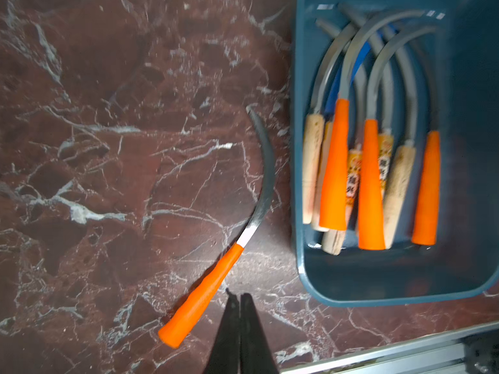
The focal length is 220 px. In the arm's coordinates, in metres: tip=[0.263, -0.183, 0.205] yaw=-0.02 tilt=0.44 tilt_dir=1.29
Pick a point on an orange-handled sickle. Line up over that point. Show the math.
Orange-handled sickle: at (172, 334)
Spot straight below the gripper: (221, 214)
Gap right in the image: about -0.063 m
Gap up in the image: about -0.136 m
Image right, in the arm's axes = (cos(yaw), sin(yaw)) = (cos(-0.02), sin(-0.02)) = (1.000, -0.020)
Image up, in the arm's axes = (-sin(yaw), cos(yaw)) = (0.020, 1.000)
Move = gap right * image right + gap up * image up = -0.063 * (1.000, -0.020) + (-0.136) * (0.020, 1.000) = (-0.066, -0.135) m
New position = tip + move = (0.263, -0.183) + (-0.066, -0.135) = (0.197, -0.318) m
Distance to move = sqrt((-0.066)^2 + (-0.135)^2) = 0.150 m
Already lined up (within 0.02 m)? 0.150 >= 0.02, so no
